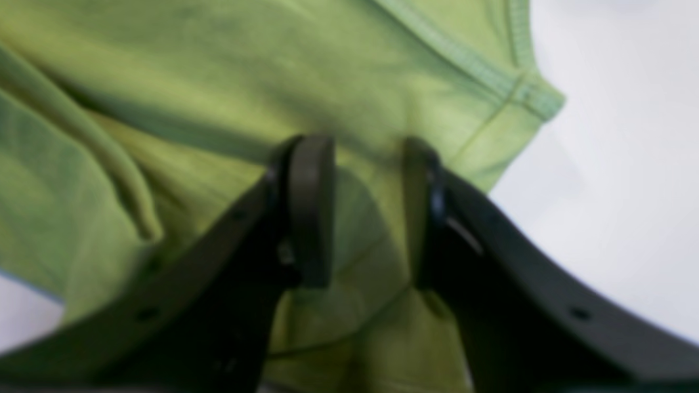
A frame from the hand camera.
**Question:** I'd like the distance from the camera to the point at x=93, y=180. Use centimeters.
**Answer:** That's 12.1 cm.

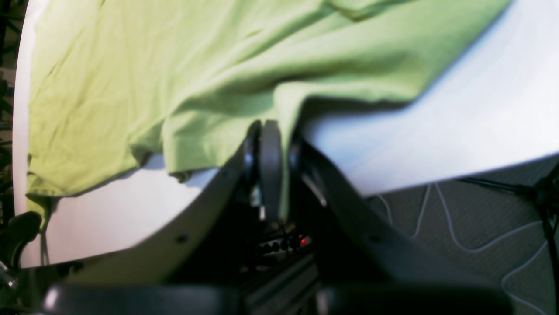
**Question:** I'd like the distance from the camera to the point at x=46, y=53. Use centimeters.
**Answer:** That's 36.4 cm.

